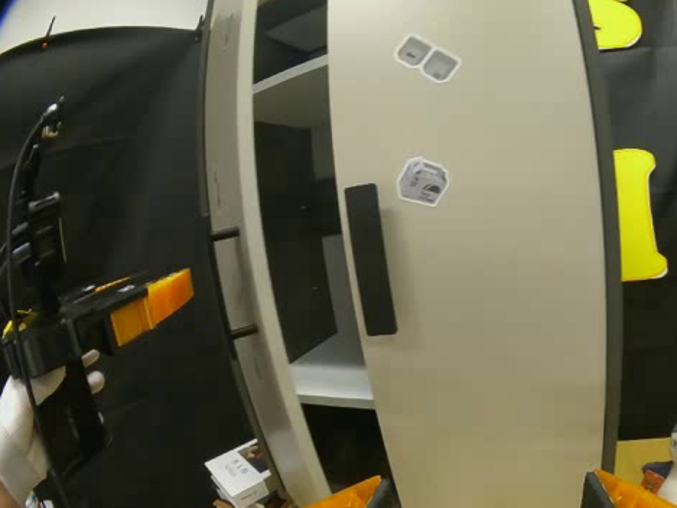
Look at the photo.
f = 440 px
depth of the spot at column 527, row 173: 34.8 centimeters
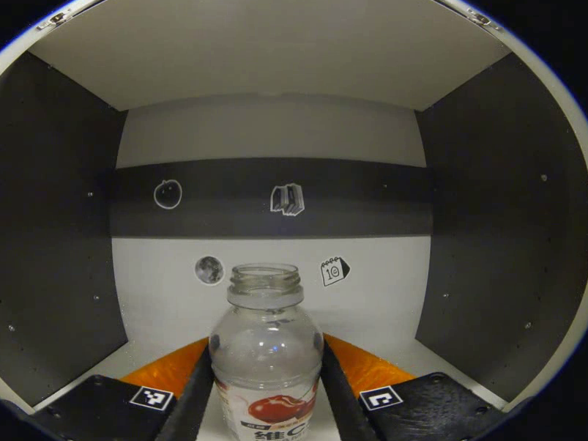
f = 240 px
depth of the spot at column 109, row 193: 25.9 centimeters
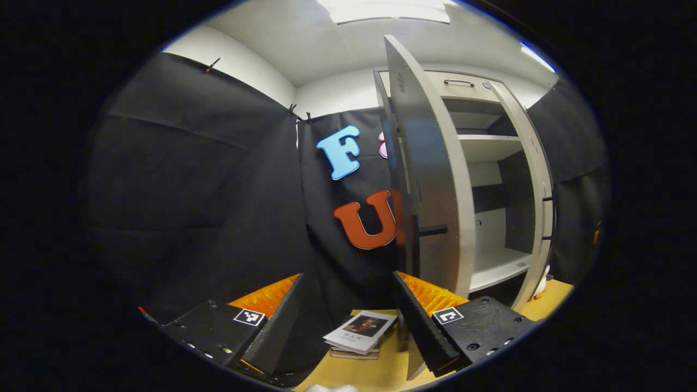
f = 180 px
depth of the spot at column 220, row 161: 48.5 centimeters
